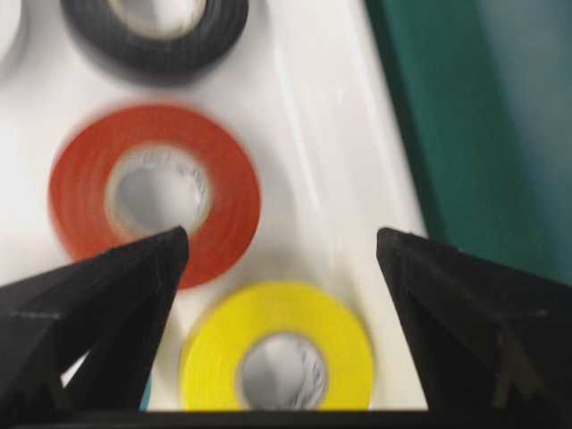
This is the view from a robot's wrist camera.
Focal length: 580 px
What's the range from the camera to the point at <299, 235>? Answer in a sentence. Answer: That's 24.4 centimeters.
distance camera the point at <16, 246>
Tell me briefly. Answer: Approximately 21.1 centimeters.
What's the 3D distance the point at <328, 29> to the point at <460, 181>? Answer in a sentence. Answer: They're about 9.3 centimeters apart.
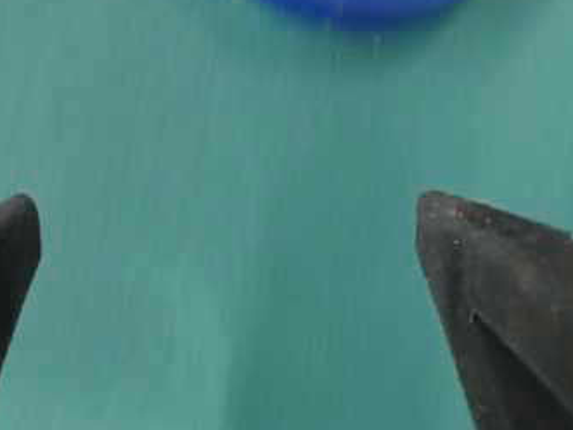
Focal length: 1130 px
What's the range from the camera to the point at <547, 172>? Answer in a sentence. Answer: That's 24.7 centimeters.
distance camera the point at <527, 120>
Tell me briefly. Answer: Approximately 24.8 centimeters.
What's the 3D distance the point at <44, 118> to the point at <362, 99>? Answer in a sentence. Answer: They're about 6.8 centimeters apart.
